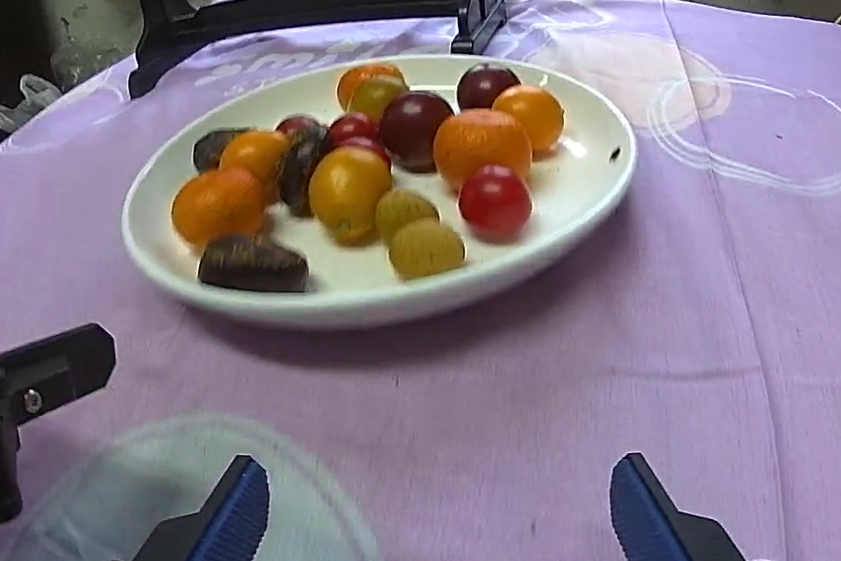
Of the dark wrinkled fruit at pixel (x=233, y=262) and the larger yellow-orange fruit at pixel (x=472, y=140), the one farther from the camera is the larger yellow-orange fruit.
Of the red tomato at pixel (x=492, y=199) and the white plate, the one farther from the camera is the white plate.
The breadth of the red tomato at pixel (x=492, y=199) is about 3.0 cm.
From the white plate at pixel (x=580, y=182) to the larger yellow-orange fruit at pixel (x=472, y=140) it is 5.8 cm.
